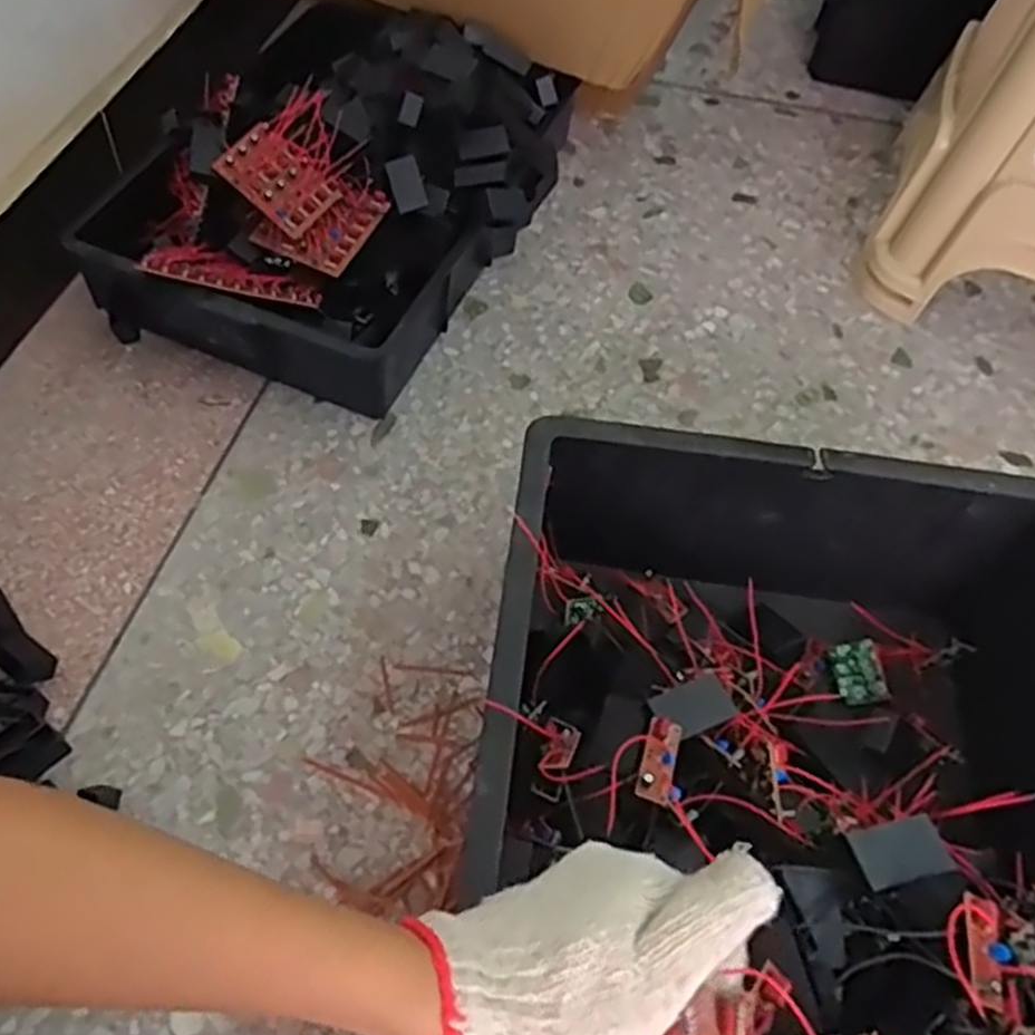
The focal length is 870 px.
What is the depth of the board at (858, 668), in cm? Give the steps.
Edge pixels: (850, 641), (867, 705)
Real span ≈ 4.9 cm
Span in the image = √((867 − 850)² + (705 − 641)²) = 66 px
Distance = focal length × real span / span in the image = 870 × 4.9 / 66 = 64.6 cm
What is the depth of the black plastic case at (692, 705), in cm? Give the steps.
Edge pixels: (653, 716), (722, 683)
Real span ≈ 4.6 cm
Span in the image = √((722 − 653)² + (716 − 683)²) = 76 px
Distance = focal length × real span / span in the image = 870 × 4.6 / 76 = 52.7 cm
